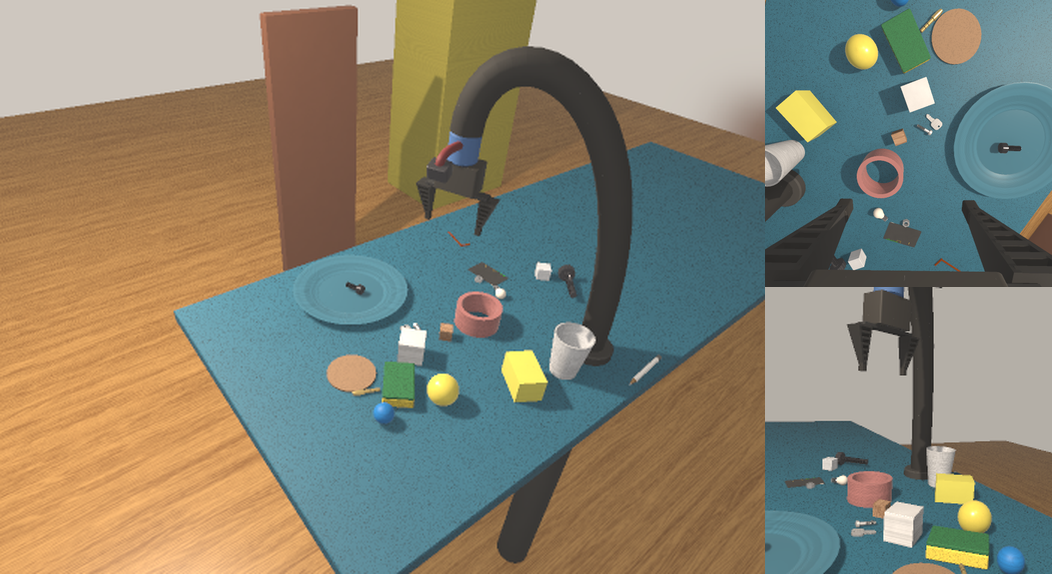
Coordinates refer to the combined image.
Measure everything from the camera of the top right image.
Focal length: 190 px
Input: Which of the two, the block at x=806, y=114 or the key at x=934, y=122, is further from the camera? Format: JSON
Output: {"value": "key"}
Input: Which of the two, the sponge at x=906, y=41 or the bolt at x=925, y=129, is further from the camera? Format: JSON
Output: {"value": "bolt"}
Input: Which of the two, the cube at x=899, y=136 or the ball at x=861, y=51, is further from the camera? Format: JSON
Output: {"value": "cube"}
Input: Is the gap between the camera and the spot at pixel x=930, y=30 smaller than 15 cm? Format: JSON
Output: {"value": false}
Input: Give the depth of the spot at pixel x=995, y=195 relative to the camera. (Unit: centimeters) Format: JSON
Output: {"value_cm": 42.7}
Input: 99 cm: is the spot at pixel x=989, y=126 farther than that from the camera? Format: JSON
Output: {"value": false}
